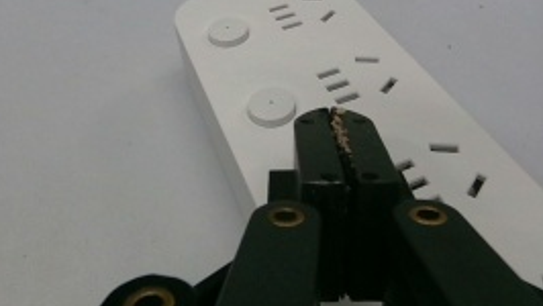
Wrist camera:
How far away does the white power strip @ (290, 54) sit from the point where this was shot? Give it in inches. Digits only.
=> 5.8
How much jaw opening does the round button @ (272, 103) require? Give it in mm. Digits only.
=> 14
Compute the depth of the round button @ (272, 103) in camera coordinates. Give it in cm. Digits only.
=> 13.1
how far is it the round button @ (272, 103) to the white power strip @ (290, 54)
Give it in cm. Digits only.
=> 2.5
